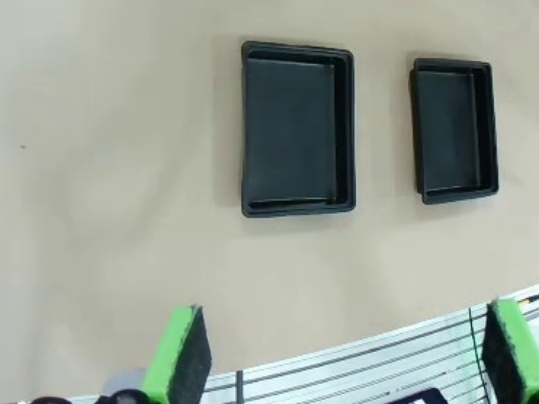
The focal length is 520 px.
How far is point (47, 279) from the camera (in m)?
0.47
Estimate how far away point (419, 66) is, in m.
0.67
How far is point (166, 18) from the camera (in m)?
0.54
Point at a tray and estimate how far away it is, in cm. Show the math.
Pixel: (298, 153)
Edges: (244, 128), (353, 128)
Size in pixels = 353 - 244 = 109 px
Real size ≈ 12.8 cm
Depth = focal length · real size / size in pixels = 520 · 12.8 / 109 = 61.1 cm
